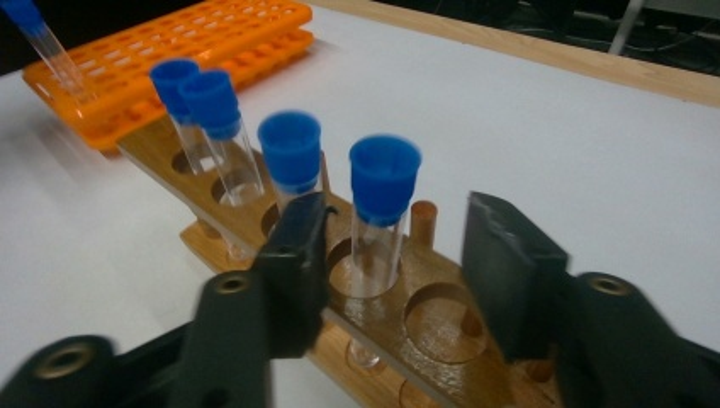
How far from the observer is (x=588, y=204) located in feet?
0.758

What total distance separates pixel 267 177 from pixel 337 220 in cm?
3.7

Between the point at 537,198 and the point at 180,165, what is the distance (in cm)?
20.9

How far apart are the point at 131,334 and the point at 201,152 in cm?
12.0

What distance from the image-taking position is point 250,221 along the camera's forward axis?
128 millimetres

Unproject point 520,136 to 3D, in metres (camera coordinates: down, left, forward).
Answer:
(-0.051, -0.123, 0.281)

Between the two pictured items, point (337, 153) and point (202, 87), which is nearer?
point (202, 87)

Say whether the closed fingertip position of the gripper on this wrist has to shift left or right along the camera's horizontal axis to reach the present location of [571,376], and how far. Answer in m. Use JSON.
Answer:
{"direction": "right", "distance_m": 0.029}

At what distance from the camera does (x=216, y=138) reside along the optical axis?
4.89 inches

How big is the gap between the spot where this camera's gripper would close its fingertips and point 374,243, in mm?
17

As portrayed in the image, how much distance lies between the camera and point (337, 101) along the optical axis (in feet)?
1.106

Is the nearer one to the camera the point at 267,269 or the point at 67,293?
the point at 267,269

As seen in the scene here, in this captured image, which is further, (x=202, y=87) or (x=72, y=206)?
(x=72, y=206)

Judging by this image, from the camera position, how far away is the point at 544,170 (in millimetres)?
255

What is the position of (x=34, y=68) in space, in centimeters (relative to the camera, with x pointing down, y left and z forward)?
(-11.8, 28.5, 32.2)

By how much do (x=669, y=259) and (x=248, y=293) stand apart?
23.3cm

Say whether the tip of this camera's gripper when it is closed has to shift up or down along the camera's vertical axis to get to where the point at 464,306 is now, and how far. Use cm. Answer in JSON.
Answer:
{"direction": "down", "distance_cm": 1.9}

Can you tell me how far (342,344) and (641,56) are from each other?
6.292 feet

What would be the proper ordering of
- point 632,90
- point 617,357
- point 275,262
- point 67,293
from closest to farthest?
point 617,357 → point 275,262 → point 67,293 → point 632,90

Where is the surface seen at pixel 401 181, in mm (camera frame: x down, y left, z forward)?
(-5, -9, 78)

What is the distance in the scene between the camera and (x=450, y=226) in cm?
22.8

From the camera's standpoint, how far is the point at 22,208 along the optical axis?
0.889ft

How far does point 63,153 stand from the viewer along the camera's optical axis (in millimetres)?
314

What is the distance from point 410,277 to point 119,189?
260 millimetres

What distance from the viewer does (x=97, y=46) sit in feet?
1.142

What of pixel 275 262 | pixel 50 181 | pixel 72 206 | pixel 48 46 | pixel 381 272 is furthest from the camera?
pixel 50 181

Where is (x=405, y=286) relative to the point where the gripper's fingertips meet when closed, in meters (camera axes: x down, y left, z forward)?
(0.017, -0.004, -0.006)
